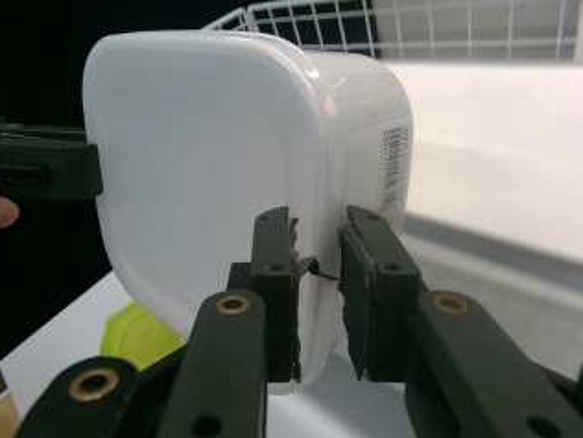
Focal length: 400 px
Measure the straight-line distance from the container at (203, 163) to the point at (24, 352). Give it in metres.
About 0.480 metres.
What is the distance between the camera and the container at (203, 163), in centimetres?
About 14.7 centimetres.
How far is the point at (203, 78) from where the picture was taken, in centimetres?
About 12.8 centimetres.
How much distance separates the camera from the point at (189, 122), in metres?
About 0.145 metres.
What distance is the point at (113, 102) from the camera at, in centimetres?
About 17.0 centimetres.
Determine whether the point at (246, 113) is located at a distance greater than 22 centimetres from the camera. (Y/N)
N.
